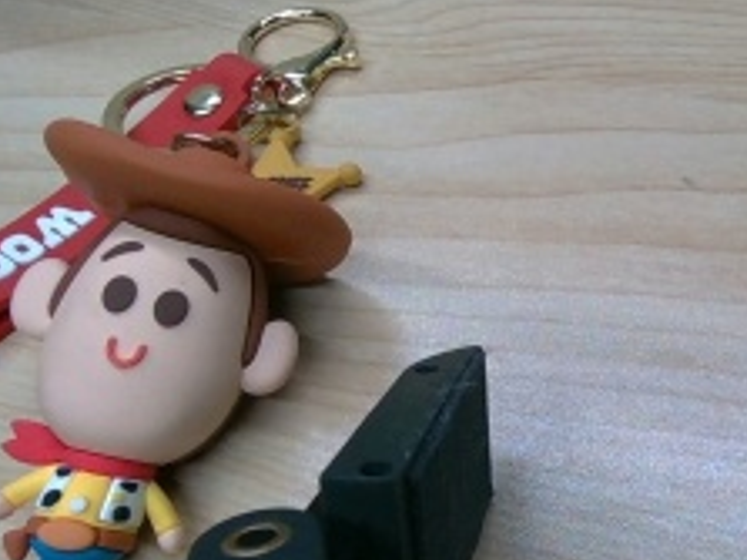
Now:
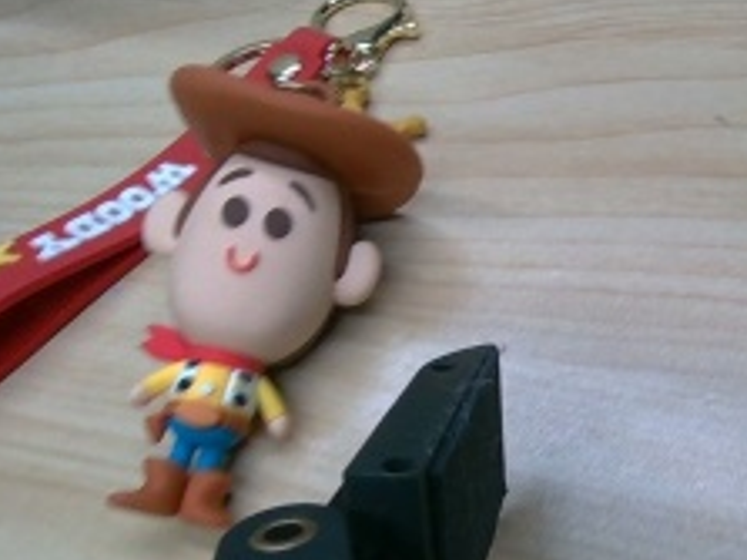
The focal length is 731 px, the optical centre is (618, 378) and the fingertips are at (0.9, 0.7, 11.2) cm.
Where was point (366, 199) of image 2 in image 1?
[284, 269]
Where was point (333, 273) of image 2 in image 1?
[240, 359]
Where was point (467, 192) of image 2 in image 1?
[405, 255]
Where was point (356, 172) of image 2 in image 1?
[270, 243]
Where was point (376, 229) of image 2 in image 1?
[299, 296]
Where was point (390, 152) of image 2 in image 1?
[309, 223]
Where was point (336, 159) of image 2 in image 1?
[245, 230]
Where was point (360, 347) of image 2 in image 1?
[273, 438]
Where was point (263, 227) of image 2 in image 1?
[153, 313]
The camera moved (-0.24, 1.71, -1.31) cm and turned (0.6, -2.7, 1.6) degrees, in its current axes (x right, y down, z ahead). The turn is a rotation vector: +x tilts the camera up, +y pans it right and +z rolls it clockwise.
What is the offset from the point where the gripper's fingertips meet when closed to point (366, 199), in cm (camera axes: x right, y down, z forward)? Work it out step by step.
Same point in image 1: (284, 269)
Lens distortion: small
Corrected for the turn = (284, 269) rotated by (-0.6, 2.7, -1.6) degrees = (323, 288)
Parallax in y = 288 - 199 = 89 px
Pixels from centre = 288 - 378 = -90 px
Depth = (focal length * move down - pixels from centre * move ahead) / parallax = (731 * 1.71 - (-90) * (-1.31)) / 89 = (1250.01 - 117.9) / 89 = 1132.11 / 89 = 12.7 cm
Right of the camera = (x - centre x) * depth / focal length = (366 - 618) * 12.7 / 731 = -4.4 cm
Down from the camera = (y - centre y) * depth / focal length = (199 - 378) * 12.7 / 731 = -3.1 cm
Offset = (right, down, depth) - fingertips = (-4.4, -3.1, 12.7) - (0.9, 0.7, 11.2) = (-5.3, -3.8, 1.5) cm
Between the fingers? no
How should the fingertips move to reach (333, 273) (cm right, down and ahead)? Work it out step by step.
Same point in image 1: (240, 359)
Lens distortion: small
Corrected for the turn = (240, 359) rotated by (-0.6, 2.7, -1.6) degrees = (282, 377)
Parallax in y = 377 - 273 = 104 px
Pixels from centre = 377 - 378 = -1 px
Depth = (focal length * move down - pixels from centre * move ahead) / parallax = (731 * 1.71 - (-1) * (-1.31)) / 104 = (1250.01 - 1.31) / 104 = 1248.7 / 104 = 12.0 cm
Right of the camera = (x - centre x) * depth / focal length = (333 - 618) * 12.0 / 731 = -4.7 cm
Down from the camera = (y - centre y) * depth / focal length = (273 - 378) * 12.0 / 731 = -1.7 cm
Offset = (right, down, depth) - fingertips = (-4.7, -1.7, 12.0) - (0.9, 0.7, 11.2) = (-5.6, -2.4, 0.8) cm
Between the fingers? no
